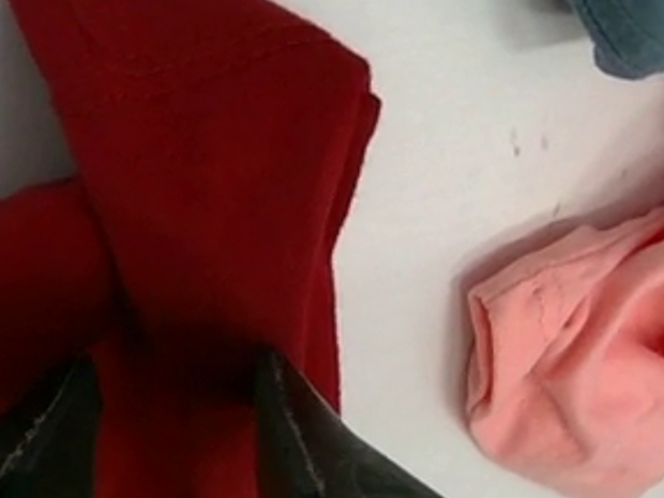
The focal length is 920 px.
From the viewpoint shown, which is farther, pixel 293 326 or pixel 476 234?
pixel 476 234

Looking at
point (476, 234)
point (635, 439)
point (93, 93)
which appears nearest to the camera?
point (93, 93)

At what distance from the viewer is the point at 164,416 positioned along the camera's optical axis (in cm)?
15.8

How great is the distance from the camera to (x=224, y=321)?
0.458 feet

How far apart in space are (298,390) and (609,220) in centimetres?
16.4

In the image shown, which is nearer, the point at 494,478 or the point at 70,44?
the point at 70,44

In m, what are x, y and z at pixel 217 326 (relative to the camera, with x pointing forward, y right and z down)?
(0.140, -0.018, 0.012)

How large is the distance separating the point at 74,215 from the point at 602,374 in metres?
0.175

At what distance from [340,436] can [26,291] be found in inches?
2.19

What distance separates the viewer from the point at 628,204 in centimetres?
26.9

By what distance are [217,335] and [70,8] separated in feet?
0.177

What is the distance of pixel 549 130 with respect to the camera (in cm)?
23.2

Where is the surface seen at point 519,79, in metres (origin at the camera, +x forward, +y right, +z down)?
(0.217, 0.042, -0.039)

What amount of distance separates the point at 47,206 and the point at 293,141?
1.54 inches

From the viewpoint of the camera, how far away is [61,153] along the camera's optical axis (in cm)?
15.0

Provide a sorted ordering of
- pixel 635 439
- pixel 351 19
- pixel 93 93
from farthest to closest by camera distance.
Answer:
pixel 635 439, pixel 351 19, pixel 93 93

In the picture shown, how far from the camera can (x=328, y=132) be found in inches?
5.52

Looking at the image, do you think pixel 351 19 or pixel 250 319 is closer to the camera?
pixel 250 319

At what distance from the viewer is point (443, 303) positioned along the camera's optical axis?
0.774 feet

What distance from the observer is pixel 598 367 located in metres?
0.258

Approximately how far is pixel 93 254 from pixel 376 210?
3.28 inches

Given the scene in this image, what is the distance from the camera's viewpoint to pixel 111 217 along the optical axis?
0.133 m

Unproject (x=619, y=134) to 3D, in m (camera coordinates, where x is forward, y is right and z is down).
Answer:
(0.252, 0.075, -0.030)
